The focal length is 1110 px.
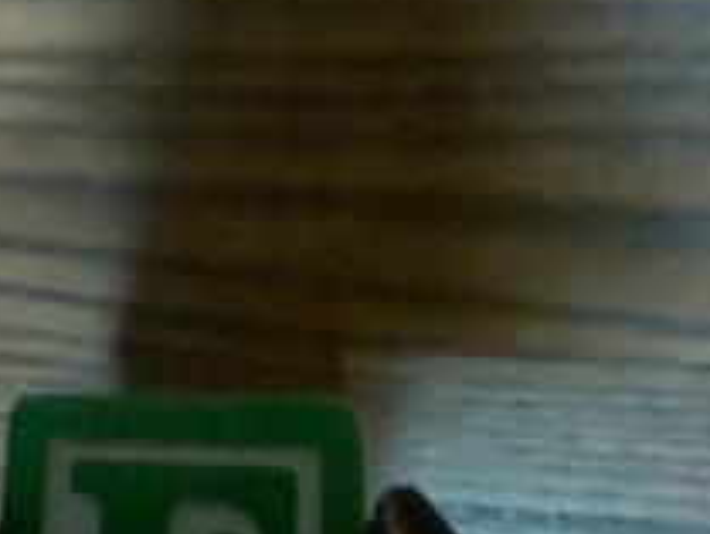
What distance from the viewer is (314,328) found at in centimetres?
12.4

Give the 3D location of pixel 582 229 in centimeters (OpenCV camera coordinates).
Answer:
(2.3, -0.4, 11.8)

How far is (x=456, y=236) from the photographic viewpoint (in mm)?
120

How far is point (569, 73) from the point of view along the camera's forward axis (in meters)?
0.114

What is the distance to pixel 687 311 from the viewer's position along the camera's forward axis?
0.120 m

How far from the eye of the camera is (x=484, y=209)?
11.9 cm

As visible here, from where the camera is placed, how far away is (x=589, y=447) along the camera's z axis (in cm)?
12.5

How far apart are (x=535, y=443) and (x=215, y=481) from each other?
1.78 inches

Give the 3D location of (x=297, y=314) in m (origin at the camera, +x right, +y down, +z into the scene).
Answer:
(-0.007, 0.005, 0.124)

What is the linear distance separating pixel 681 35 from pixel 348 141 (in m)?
0.034

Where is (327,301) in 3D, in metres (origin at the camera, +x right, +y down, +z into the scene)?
(-0.003, 0.004, 0.123)

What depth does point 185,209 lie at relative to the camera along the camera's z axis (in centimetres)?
12.1

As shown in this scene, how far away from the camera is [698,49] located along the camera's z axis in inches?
4.43

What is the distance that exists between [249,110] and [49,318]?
35mm

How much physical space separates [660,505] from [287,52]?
62 mm

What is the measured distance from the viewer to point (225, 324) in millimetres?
125
